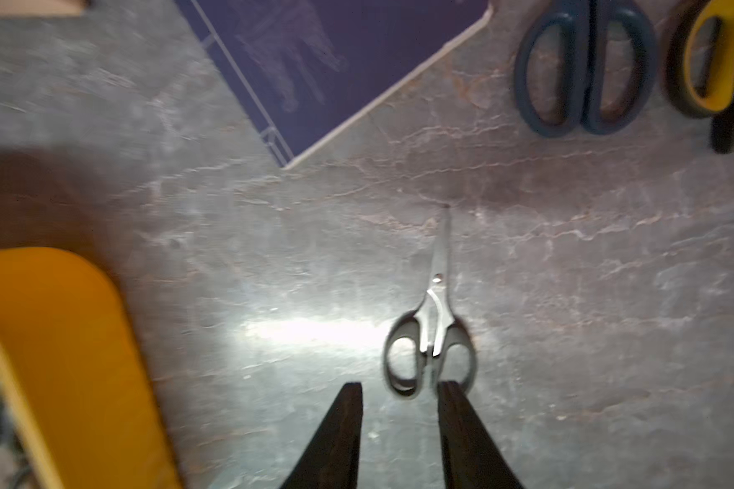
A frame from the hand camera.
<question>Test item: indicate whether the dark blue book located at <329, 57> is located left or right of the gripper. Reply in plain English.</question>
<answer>To grasp the dark blue book located at <329, 57>, the jaws have to slide left.</answer>
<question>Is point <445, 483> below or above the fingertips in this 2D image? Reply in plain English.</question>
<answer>Point <445, 483> appears below the fingertips in the 2D image.</answer>
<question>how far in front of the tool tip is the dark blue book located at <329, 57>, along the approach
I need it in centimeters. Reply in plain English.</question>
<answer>The dark blue book located at <329, 57> lies ahead of the gripper tips, along the gripper axis, by 10.3 centimeters.</answer>
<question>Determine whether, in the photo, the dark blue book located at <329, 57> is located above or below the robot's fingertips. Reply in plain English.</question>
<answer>The dark blue book located at <329, 57> appears above the robot's fingertips in the photo.</answer>
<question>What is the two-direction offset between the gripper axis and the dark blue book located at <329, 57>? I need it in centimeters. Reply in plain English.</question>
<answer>Aligning the claw with the dark blue book located at <329, 57> in the gripper frame takes 3.5 centimeters to the left and 10.1 centimeters up.</answer>
